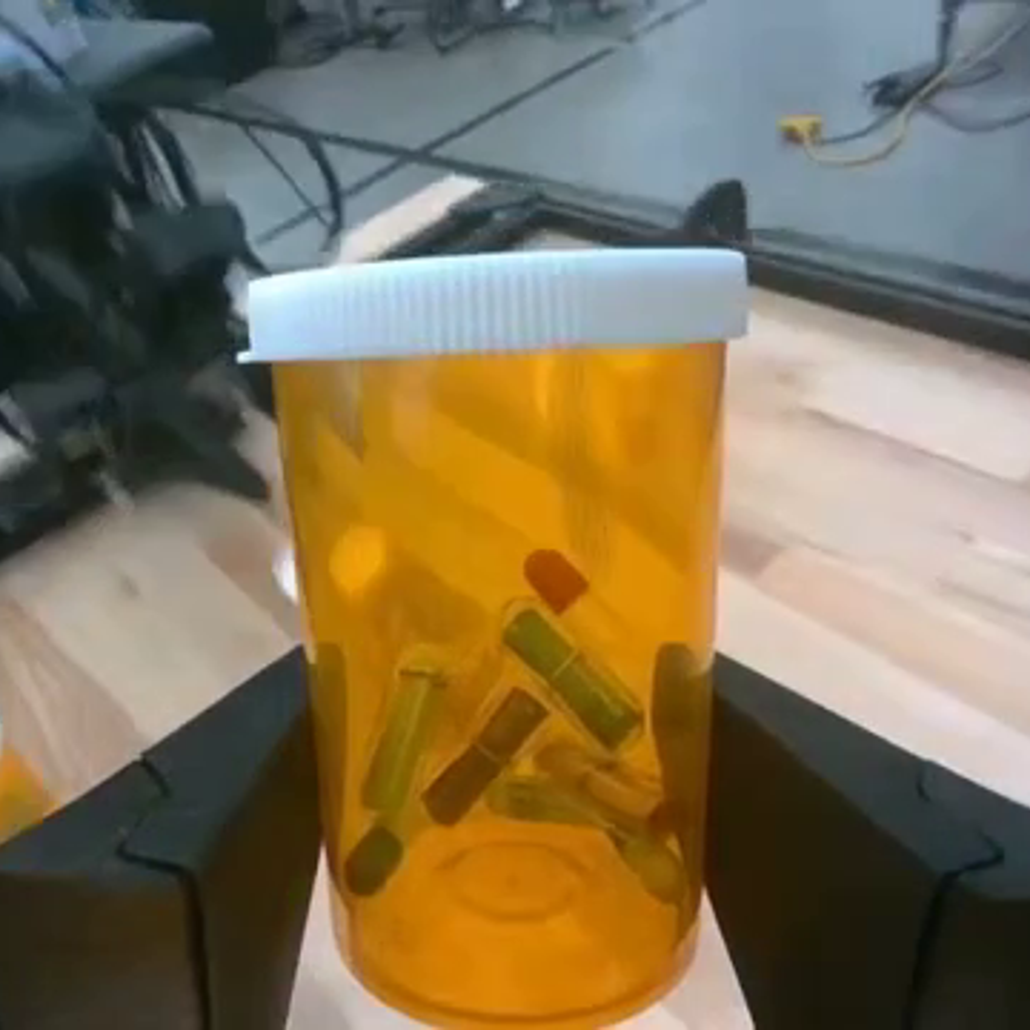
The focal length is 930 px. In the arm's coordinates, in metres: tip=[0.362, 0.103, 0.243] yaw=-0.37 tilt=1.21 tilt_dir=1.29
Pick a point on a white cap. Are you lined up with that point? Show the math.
White cap: pixel (533, 298)
Where the gripper would land if it went straight down: (503, 682)
Gap right in the image ≈ 0.012 m
Gap up in the image ≈ -0.004 m
Image right, in the arm's axes = (cos(yaw), sin(yaw)) = (cos(-0.37), sin(-0.37)) = (0.932, -0.362)
Image up, in the arm's axes = (-sin(yaw), cos(yaw)) = (0.362, 0.932)
Move = gap right × image right + gap up × image up = 0.012 × (0.932, -0.362) + (-0.004) × (0.362, 0.932) = (0.010, -0.008) m
Goal = tip + move = (0.362, 0.103) + (0.010, -0.008) = (0.372, 0.095) m
Length of the move = √(0.010² + (-0.008)²) = 0.013 m
Lined up (within 0.02 m)? 0.013 < 0.02, so yes
